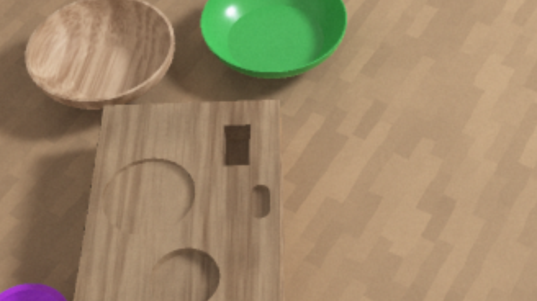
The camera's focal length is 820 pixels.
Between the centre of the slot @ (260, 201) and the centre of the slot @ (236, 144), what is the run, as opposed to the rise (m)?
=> 0.045
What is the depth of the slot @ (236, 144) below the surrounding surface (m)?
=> 0.016
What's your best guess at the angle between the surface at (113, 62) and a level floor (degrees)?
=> 0
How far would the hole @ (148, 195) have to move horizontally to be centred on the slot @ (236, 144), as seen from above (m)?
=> 0.061
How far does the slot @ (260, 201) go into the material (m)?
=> 0.004
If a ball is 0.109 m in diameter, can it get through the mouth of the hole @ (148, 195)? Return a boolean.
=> False
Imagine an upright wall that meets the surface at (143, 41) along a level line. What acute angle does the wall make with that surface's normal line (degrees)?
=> 34
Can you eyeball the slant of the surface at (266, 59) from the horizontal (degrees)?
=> 0
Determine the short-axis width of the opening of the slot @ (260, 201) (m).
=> 0.011
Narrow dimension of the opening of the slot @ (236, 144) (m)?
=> 0.017
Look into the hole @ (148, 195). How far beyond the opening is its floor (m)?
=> 0.003
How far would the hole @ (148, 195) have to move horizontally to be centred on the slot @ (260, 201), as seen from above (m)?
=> 0.065
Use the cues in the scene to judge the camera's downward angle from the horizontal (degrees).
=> 52
